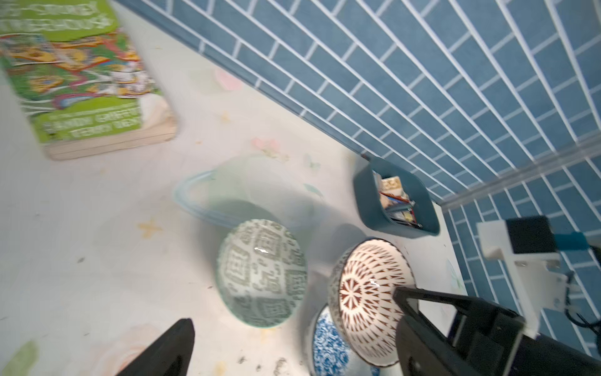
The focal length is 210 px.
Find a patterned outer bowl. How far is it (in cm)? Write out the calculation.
Pixel: (261, 265)
Edges: (216, 273), (306, 273)
Apparent size = 306 - 216 = 90 px
Actual size ≈ 10.8 cm
Distance = focal length · actual size / apparent size = 210 · 10.8 / 90 = 25.2 cm
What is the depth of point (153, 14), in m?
0.380
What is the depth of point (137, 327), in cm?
21.4
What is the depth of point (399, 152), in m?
0.626
